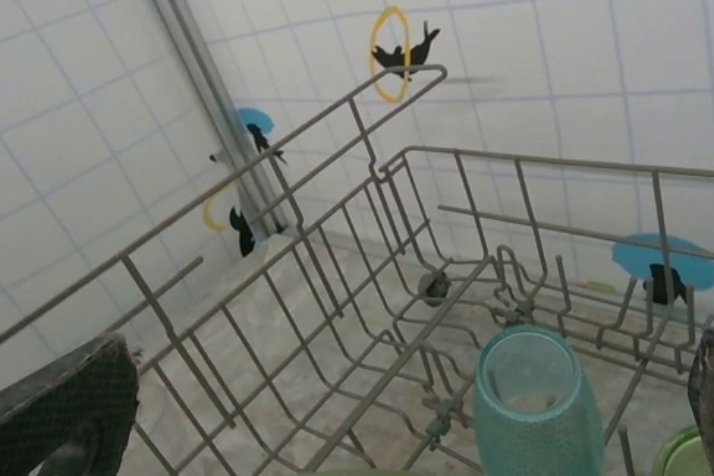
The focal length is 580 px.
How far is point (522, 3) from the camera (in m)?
0.46
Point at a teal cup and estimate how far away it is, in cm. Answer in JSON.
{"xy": [534, 419], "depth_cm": 28.1}
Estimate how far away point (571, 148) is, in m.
0.50
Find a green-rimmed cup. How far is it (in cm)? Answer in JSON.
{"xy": [676, 475], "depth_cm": 24.2}
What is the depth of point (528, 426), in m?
0.28
